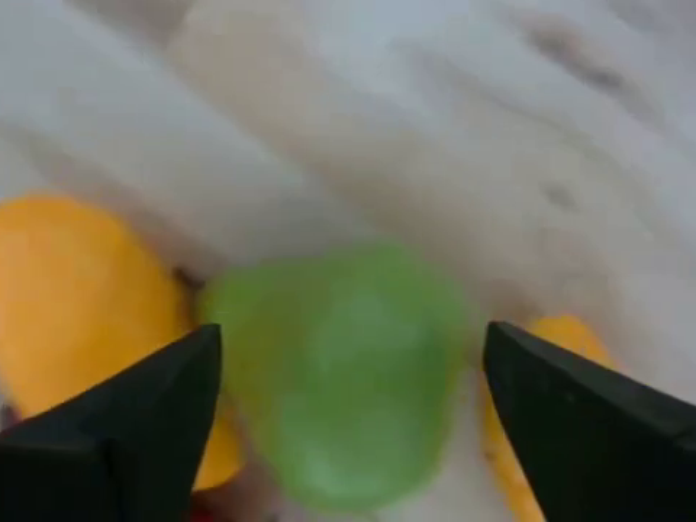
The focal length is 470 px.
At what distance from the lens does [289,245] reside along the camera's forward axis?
169mm

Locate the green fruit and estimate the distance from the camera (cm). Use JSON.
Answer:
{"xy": [335, 379], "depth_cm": 12.6}

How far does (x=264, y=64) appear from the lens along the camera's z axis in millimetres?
155

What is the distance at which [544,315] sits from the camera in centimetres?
17.2

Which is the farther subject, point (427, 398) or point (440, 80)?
point (440, 80)

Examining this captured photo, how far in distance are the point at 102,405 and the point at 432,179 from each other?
12.7 centimetres

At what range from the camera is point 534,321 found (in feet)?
0.564

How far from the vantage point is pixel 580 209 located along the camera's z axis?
163mm

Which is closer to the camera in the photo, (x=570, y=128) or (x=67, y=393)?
(x=67, y=393)

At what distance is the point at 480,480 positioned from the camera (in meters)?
0.187

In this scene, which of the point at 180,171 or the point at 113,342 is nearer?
the point at 113,342

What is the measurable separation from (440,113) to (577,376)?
0.104 metres

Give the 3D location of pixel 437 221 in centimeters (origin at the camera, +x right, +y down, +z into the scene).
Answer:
(3.0, -1.4, 16.5)

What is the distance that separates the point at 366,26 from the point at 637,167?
0.099 m

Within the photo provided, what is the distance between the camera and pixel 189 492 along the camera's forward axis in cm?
8.5

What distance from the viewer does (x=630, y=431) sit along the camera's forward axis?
0.219 ft

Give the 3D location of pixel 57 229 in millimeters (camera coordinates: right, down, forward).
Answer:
(-86, -9, 132)

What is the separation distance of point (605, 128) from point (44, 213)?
177 millimetres
